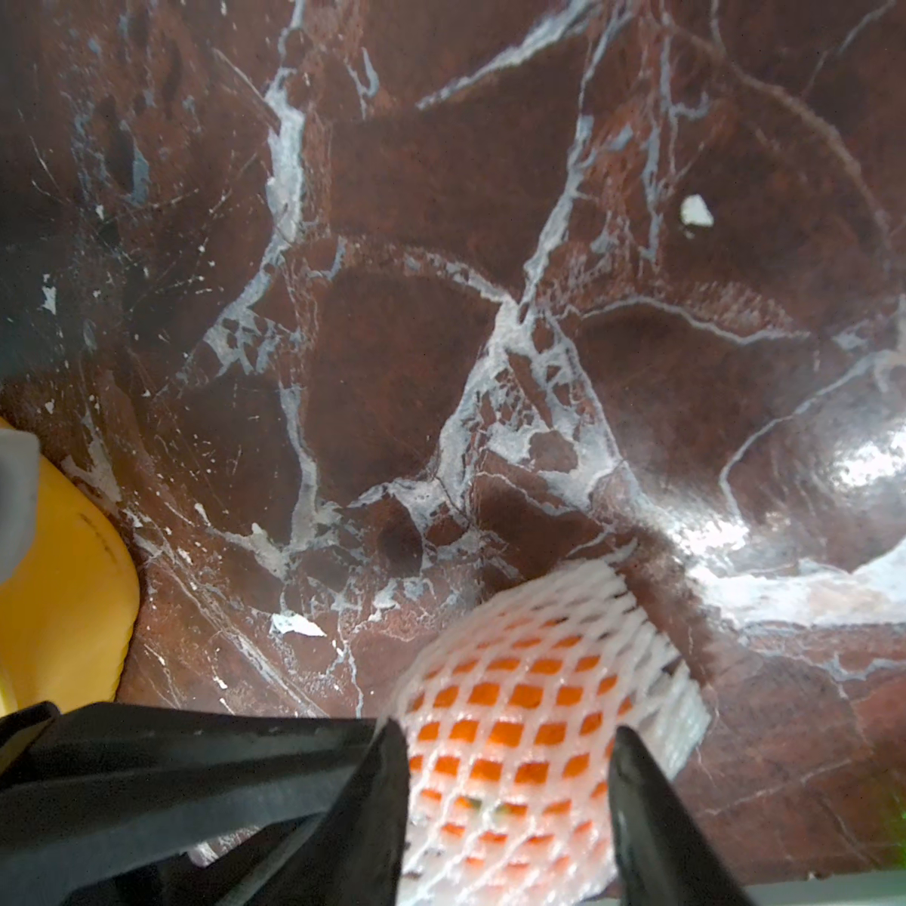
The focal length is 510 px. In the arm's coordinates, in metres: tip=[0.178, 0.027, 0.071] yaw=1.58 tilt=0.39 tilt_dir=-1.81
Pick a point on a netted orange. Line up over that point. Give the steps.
Netted orange: at (501, 699)
Where the gripper would land: (583, 569)
Error right in the image ~ -0.010 m
Error up in the image ~ -0.017 m
Image right, in the arm's axes = (cos(yaw), sin(yaw)) = (cos(1.58), sin(1.58)) = (-0.009, 1.000)
Image up, in the arm's axes = (-sin(yaw), cos(yaw)) = (-1.000, -0.009)
Move = error right * image right + error up * image up = -0.010 * (-0.009, 1.000) + (-0.017) * (-1.000, -0.009) = (0.017, -0.010) m
Target = tip + move = (0.178, 0.027) + (0.017, -0.010) = (0.195, 0.017) m
Length of the move = sqrt(0.017**2 + (-0.010)**2) = 0.01972 m
Lined up to begin with (within 0.02 m)? 0.01972 < 0.02, so yes
